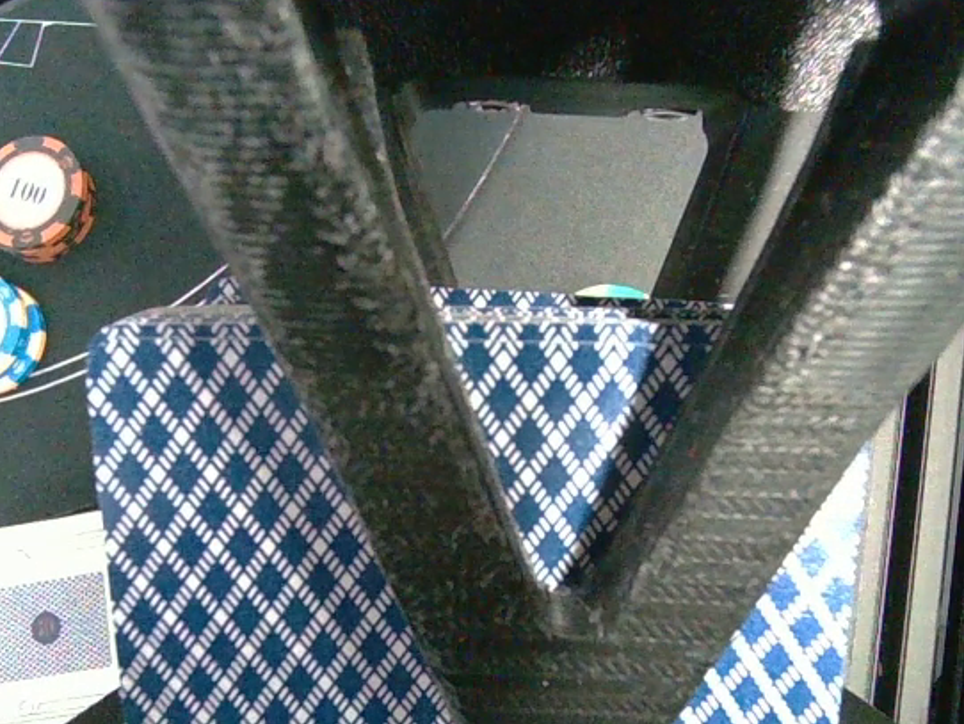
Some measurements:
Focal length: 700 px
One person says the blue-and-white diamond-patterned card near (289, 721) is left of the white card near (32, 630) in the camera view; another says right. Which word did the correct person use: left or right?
right
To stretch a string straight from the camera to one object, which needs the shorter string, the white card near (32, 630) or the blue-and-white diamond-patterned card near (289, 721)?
the blue-and-white diamond-patterned card
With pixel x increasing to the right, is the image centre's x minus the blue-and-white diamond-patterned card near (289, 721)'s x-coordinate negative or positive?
positive
